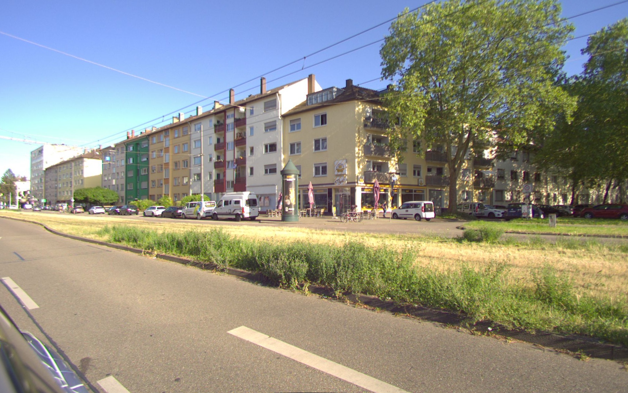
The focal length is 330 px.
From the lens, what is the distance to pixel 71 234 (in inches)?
598

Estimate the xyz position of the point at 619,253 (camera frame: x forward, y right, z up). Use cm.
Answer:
(820, 779, -141)

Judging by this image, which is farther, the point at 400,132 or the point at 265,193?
the point at 265,193

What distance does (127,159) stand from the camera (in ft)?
244

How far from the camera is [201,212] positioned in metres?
36.1

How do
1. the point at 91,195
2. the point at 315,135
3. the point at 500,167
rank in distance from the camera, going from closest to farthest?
the point at 315,135 < the point at 500,167 < the point at 91,195

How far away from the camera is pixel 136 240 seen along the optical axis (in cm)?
1116

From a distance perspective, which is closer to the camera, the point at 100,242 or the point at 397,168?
the point at 100,242

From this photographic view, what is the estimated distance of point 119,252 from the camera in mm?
9829

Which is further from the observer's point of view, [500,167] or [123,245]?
[500,167]

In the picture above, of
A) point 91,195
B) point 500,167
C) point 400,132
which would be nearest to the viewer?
point 400,132

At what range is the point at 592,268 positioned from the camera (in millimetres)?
6568

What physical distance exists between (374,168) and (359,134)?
15.0ft

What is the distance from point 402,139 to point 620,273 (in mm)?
27567

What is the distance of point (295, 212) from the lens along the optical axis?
2841 centimetres

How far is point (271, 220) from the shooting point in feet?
106

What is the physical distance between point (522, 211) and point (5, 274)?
31880 mm

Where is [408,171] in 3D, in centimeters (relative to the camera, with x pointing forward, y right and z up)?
(3866, 1181, 272)

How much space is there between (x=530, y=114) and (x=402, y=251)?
24559mm

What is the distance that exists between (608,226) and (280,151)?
104ft

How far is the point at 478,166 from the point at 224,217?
35161 mm

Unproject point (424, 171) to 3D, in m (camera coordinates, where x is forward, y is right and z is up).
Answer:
(40.08, 14.20, 2.85)

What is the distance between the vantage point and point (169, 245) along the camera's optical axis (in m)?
9.08
